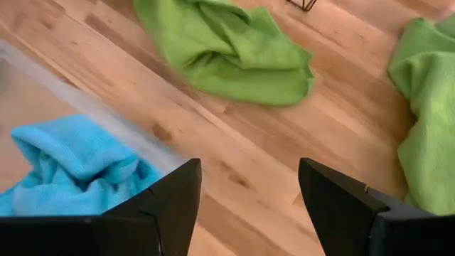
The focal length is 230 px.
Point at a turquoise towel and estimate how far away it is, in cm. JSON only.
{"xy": [89, 173], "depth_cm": 22.0}
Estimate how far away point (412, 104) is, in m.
0.262
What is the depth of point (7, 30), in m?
0.401
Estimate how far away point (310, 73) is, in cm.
30.2
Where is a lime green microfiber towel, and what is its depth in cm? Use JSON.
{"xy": [223, 45], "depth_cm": 29.9}
